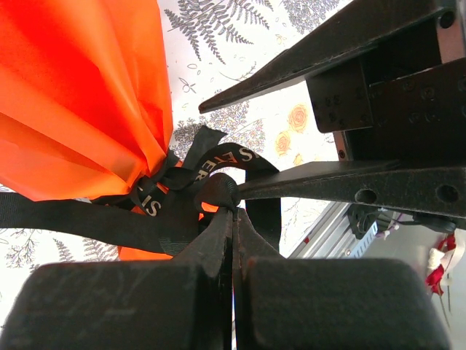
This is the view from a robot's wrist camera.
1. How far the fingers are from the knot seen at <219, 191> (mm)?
Roughly 15 mm.
